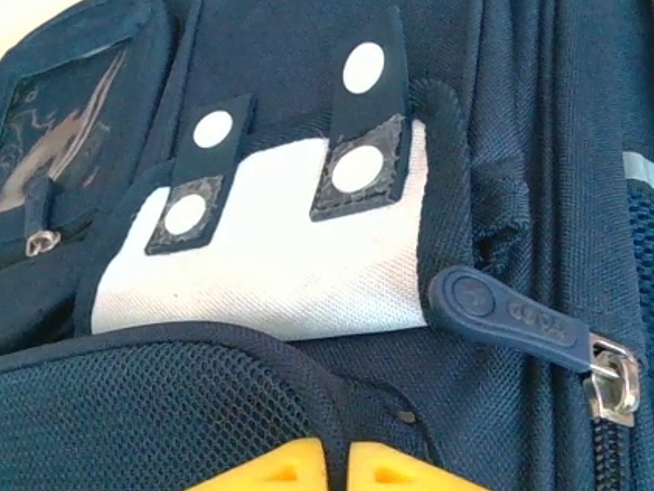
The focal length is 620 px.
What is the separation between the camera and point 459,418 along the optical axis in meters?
0.12

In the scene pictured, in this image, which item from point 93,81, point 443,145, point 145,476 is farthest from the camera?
point 93,81

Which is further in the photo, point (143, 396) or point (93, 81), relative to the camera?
point (93, 81)

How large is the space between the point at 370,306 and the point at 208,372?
37mm

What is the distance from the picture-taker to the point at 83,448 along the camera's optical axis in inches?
5.00

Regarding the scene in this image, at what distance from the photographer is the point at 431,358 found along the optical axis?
124 mm

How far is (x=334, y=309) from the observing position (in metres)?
0.14

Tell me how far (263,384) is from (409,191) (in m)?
0.06

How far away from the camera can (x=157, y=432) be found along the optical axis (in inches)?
4.64

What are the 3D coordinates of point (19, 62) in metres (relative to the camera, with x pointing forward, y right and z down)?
(0.329, -0.165, -0.098)

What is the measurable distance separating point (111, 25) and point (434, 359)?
0.27 metres

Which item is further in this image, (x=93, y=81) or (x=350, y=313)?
(x=93, y=81)

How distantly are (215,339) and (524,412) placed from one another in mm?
61

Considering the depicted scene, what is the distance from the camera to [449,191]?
0.441 ft

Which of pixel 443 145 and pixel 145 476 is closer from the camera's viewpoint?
pixel 145 476

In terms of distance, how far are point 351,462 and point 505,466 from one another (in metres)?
0.04

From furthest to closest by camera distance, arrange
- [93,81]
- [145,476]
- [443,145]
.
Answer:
[93,81] → [443,145] → [145,476]

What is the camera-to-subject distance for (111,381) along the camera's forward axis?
0.13 meters

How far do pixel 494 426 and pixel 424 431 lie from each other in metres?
0.01

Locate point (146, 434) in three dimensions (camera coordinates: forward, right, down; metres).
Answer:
(0.119, -0.035, 0.037)

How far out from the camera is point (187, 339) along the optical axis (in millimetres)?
120

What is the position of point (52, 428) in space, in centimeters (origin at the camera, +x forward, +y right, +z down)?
(13.3, -6.0, 4.0)

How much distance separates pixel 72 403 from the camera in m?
0.13
